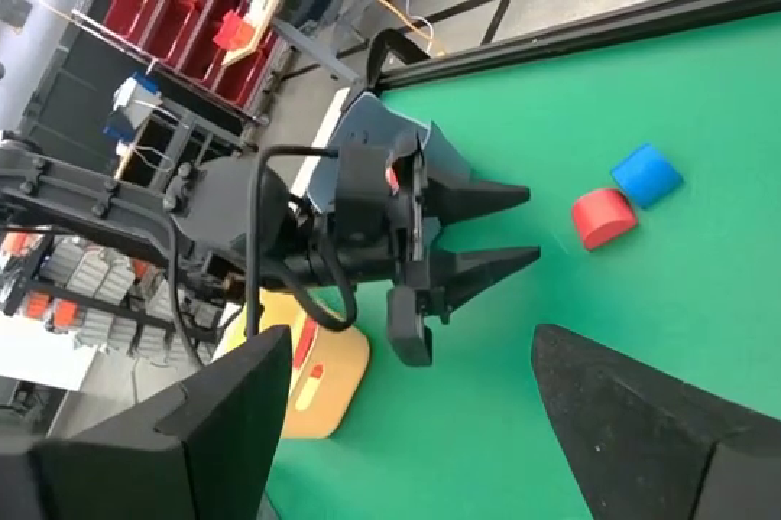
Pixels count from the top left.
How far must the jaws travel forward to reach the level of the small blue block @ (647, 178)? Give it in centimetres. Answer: Around 20.8 centimetres to go.
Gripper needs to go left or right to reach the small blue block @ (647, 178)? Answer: Pretty sure it's right.
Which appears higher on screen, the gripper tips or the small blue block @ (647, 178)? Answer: In the picture, the small blue block @ (647, 178) appears higher than the gripper tips.
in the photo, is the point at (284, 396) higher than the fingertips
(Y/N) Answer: N.
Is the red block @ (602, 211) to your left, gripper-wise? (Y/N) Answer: N
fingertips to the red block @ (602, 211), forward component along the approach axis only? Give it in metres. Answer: 0.213 metres along the approach axis.
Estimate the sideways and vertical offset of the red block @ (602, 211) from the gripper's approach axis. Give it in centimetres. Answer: Move the gripper 15.1 centimetres to the right and 2.4 centimetres down.
